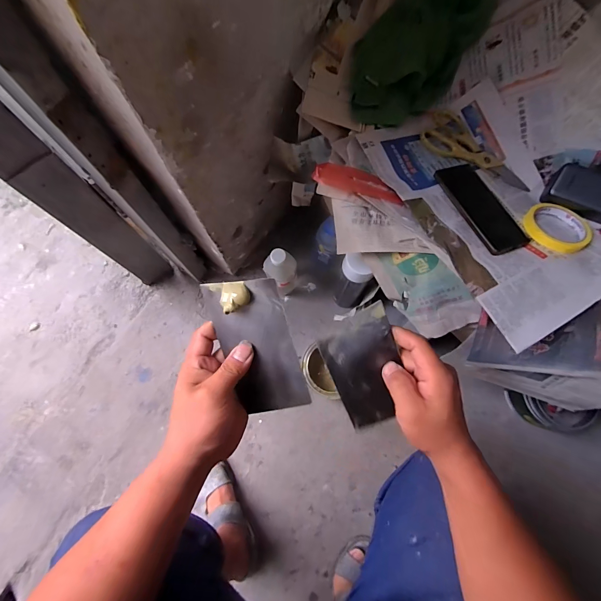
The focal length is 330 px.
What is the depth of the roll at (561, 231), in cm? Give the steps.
Opposite edges: (525, 213), (588, 245)
Real size ≈ 11.0 cm
Size in pixels = √((588 − 525)² + (245 − 213)²) = 71 px
Distance from the camera = focal length × real size ÷ size in pixels = 330 × 11.0 ÷ 71 = 51.1 cm
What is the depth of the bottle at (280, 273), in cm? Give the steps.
Opposite edges: (270, 253), (294, 288)
Real size ≈ 9.7 cm
Size in pixels = √((294 − 270)² + (288 − 253)²) = 42 px
Distance from the camera = focal length × real size ÷ size in pixels = 330 × 9.7 ÷ 42 = 76.2 cm
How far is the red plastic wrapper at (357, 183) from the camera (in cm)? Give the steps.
Opposite edges: (313, 171), (403, 203)
Real size ≈ 14.3 cm
Size in pixels = √((403 − 313)² + (203 − 171)²) = 96 px
Distance from the camera = focal length × real size ÷ size in pixels = 330 × 14.3 ÷ 96 = 49.2 cm
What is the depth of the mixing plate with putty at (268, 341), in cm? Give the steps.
Opposite edges: (244, 280), (285, 409)
Real size ≈ 12.9 cm
Size in pixels = √((285 − 244)² + (409 − 280)²) = 135 px
Distance from the camera = focal length × real size ÷ size in pixels = 330 × 12.9 ÷ 135 = 31.5 cm
